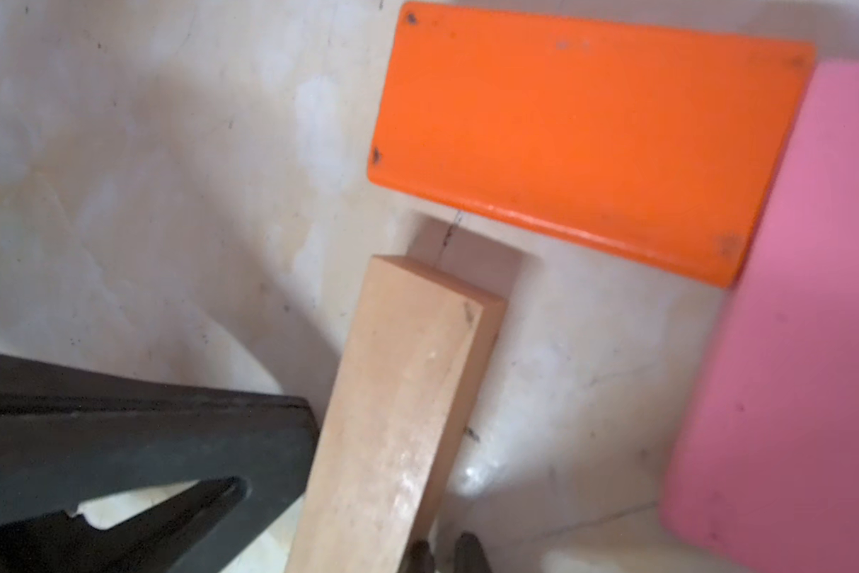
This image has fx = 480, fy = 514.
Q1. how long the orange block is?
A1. 5.9 centimeters

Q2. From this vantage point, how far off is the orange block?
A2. 6.6 centimeters

